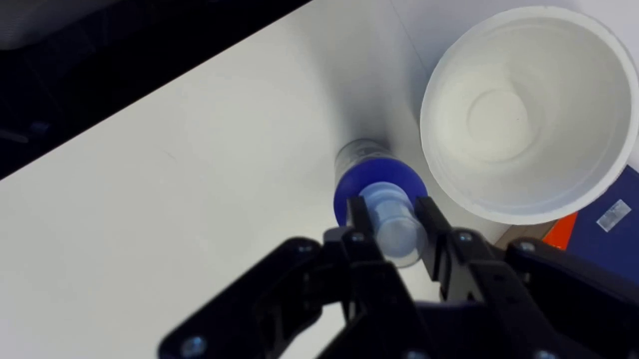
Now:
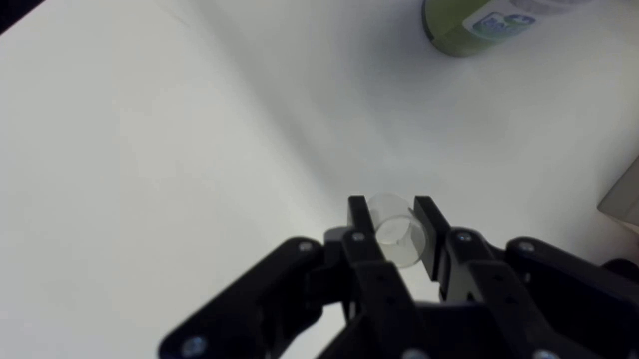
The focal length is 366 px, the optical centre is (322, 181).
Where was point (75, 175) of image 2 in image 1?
[85, 248]
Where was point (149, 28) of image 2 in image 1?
[146, 156]
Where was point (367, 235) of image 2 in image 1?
on the gripper
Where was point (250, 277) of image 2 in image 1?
on the gripper
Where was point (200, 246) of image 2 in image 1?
[172, 303]
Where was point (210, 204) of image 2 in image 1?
[181, 274]
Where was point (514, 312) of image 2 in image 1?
on the gripper
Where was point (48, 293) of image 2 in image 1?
[57, 328]
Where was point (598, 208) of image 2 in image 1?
hidden
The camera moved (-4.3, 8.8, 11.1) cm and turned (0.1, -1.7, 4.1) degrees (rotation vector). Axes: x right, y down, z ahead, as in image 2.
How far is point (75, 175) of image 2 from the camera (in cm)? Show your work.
Match in image 1: (85, 248)
Lens distortion: small
With the camera's turn undone = (85, 248) rotated by (-0.1, 1.7, -4.1) degrees = (105, 264)
Parallax in y = 264 − 175 = 89 px
Pixels from centre = 264 − 181 = 83 px
Depth = (focal length × move down − pixels from centre × move ahead) / parallax = (366 × 8.8 − 83 × 11.1) / 89 = (3220.8 − 921.3) / 89 = 2299.5 / 89 = 25.8 cm
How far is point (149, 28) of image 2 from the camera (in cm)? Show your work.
Match in image 1: (146, 156)
Lens distortion: small
With the camera's turn undone = (146, 156) rotated by (-0.1, 1.7, -4.1) degrees = (158, 169)
Parallax in y = 169 − 28 = 141 px
Pixels from centre = 169 − 181 = -12 px
Depth = (focal length × move down − pixels from centre × move ahead) / parallax = (366 × 8.8 − (-12) × 11.1) / 141 = (3220.8 − (-133.2)) / 141 = 3354 / 141 = 23.8 cm
